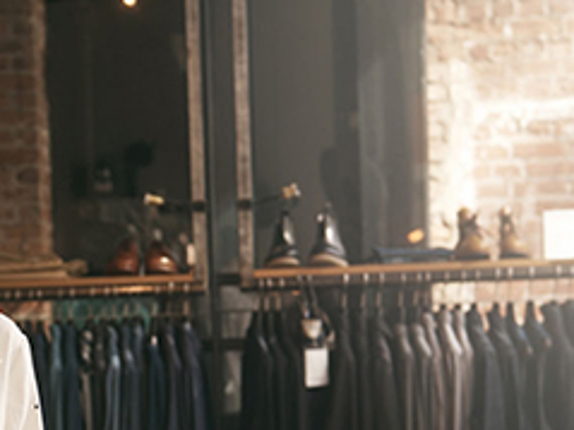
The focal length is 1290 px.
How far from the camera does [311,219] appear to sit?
459cm

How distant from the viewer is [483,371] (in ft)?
13.1

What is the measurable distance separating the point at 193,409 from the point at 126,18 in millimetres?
1495

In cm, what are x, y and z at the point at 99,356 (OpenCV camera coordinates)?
(-60, 45, 411)

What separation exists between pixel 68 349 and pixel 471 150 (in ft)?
4.96

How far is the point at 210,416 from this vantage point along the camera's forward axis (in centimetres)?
414

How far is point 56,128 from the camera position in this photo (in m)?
4.70

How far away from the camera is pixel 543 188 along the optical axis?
14.2 ft

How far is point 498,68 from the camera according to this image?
14.5 ft

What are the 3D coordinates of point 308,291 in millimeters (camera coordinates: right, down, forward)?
(72, 257, 4323)

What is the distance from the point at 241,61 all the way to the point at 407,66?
574mm

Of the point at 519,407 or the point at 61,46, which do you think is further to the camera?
the point at 61,46

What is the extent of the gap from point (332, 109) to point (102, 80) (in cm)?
84

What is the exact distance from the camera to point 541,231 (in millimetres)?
4304

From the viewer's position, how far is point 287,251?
4274mm

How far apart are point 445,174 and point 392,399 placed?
0.90 metres

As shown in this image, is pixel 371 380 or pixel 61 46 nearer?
pixel 371 380

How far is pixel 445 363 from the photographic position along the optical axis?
400cm

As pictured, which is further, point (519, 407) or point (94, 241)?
point (94, 241)

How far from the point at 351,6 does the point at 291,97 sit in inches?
15.0

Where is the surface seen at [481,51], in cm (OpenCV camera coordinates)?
(65, -55, 446)
